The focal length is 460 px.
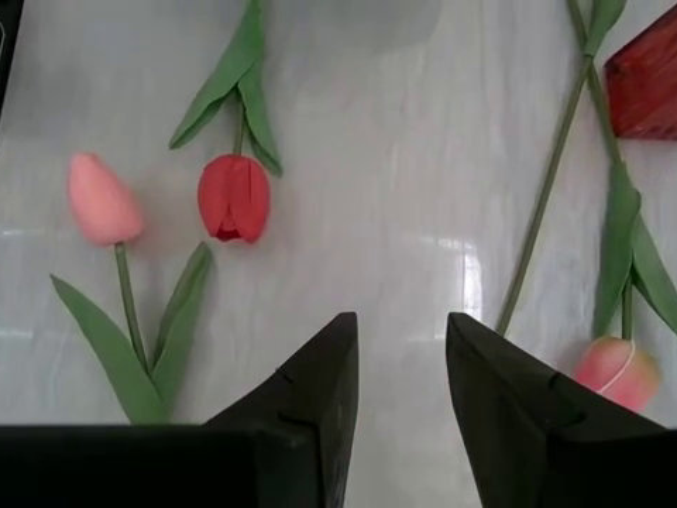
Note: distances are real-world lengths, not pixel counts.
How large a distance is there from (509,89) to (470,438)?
241 mm

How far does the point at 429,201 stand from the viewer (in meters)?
0.26

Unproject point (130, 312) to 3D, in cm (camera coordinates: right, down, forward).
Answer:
(-10.4, 3.0, 23.4)

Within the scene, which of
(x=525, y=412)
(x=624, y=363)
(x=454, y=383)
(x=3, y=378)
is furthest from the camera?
(x=3, y=378)

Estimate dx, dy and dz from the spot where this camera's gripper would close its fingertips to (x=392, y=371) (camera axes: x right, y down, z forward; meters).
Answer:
(0.013, 0.042, 0.129)

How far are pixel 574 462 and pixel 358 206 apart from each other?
211 mm

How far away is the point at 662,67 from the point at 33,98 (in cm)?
34.6

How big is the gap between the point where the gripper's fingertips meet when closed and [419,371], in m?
0.14

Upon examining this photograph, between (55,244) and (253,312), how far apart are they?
114mm

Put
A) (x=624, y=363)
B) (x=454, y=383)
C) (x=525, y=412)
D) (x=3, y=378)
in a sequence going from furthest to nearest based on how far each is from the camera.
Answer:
(x=3, y=378) → (x=624, y=363) → (x=454, y=383) → (x=525, y=412)

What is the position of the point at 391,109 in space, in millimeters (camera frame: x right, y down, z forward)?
(31, -85, 267)

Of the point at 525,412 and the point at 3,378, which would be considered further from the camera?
the point at 3,378

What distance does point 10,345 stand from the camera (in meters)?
0.24

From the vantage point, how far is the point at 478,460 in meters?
0.08

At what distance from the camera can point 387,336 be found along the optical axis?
24.1 cm

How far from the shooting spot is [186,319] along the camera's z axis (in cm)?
24.0

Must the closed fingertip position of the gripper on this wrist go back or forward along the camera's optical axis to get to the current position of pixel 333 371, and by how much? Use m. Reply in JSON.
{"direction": "back", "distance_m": 0.035}

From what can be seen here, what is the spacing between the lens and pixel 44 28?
10.93 inches

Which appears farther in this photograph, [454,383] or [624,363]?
[624,363]

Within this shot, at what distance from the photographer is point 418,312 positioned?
0.24 m

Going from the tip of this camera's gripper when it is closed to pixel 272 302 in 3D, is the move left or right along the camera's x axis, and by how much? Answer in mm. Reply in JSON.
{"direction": "left", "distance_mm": 50}

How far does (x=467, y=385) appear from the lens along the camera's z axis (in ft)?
0.28

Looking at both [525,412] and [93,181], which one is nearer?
[525,412]

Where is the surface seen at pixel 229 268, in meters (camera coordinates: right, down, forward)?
(-0.058, 0.008, 0.249)

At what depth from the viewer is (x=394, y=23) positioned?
0.28m

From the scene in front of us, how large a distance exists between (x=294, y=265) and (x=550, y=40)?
210 millimetres

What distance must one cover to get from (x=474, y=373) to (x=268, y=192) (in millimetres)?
182
